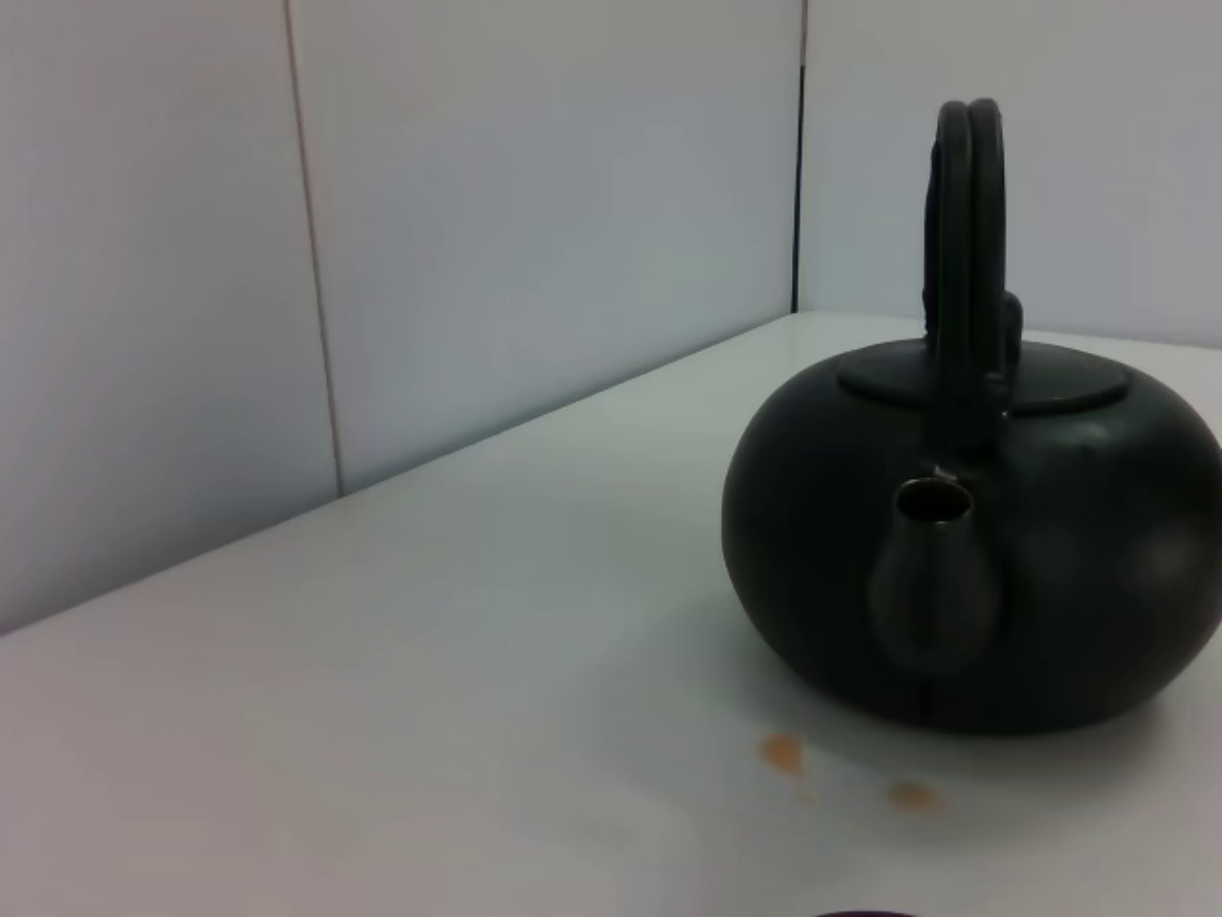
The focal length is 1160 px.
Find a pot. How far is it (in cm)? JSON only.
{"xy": [991, 556], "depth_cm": 27.0}
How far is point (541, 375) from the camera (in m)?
0.602
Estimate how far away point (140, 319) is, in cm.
41.8
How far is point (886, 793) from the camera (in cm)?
28.7
